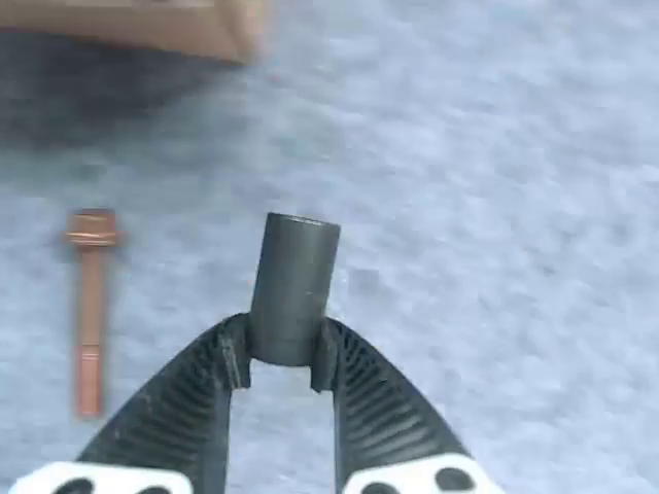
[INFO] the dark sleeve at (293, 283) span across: 18mm
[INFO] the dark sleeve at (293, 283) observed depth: 114mm
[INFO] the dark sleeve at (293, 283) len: 36mm
